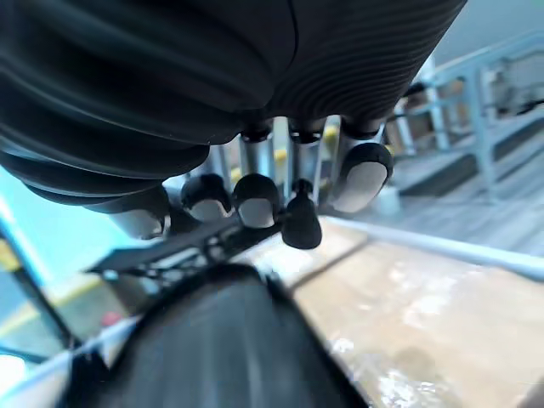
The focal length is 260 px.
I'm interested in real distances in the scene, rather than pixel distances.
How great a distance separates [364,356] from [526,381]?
0.091 metres

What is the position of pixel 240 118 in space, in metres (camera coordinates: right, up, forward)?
(-0.007, 0.026, 0.071)

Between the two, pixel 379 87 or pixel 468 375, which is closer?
pixel 379 87

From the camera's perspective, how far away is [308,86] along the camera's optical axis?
0.073 m

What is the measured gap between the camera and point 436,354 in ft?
0.567

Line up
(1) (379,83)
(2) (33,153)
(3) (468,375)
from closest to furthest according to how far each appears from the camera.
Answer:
(2) (33,153) → (1) (379,83) → (3) (468,375)

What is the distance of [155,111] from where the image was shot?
5.1 centimetres

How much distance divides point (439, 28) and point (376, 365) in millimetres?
196

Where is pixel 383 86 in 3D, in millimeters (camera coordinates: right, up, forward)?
(33, 36, 73)

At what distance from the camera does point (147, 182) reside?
0.073 metres

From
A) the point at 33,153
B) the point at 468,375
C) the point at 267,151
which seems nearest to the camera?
the point at 33,153

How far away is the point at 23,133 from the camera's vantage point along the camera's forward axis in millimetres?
46

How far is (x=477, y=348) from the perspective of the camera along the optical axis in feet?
0.546

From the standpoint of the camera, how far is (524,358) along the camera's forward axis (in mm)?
154

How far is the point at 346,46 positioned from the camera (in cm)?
5.9

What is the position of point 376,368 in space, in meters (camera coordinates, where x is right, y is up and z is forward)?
(0.076, -0.106, 0.180)

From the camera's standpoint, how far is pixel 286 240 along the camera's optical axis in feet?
0.395

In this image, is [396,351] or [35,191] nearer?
[35,191]

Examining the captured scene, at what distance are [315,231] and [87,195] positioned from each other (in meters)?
0.087

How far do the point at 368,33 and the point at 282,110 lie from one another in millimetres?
33

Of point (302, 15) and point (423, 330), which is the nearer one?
point (302, 15)

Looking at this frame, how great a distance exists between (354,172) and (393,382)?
0.495ft
